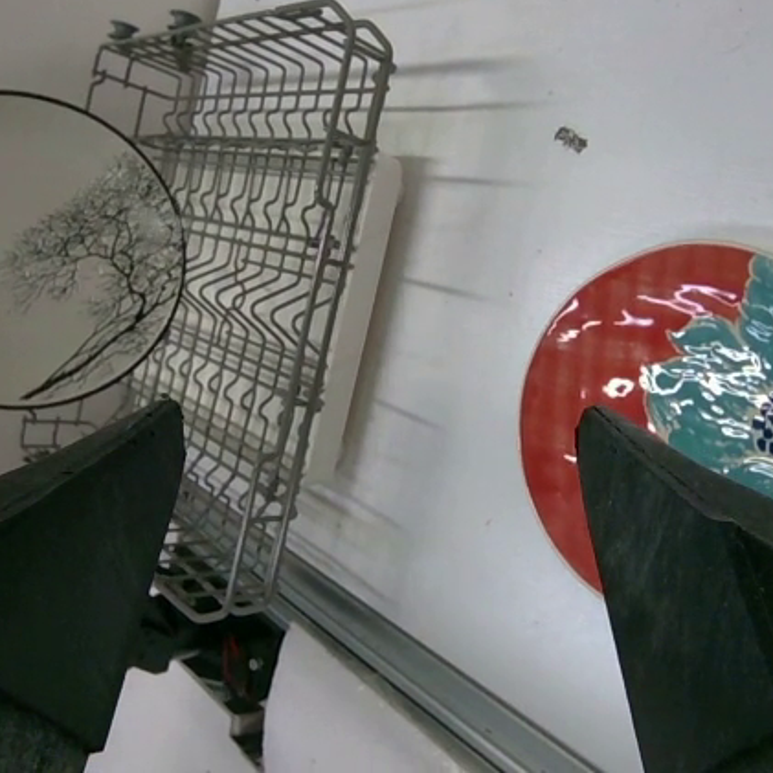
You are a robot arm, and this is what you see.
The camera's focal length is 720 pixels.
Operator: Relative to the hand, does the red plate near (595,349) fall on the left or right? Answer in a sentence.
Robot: The side of the gripper that the red plate near (595,349) is on is the right.
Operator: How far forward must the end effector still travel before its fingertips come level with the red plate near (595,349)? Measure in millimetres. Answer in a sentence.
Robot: The forward offset of the red plate near (595,349) from the gripper's fingertips along the approach axis is 201 mm.
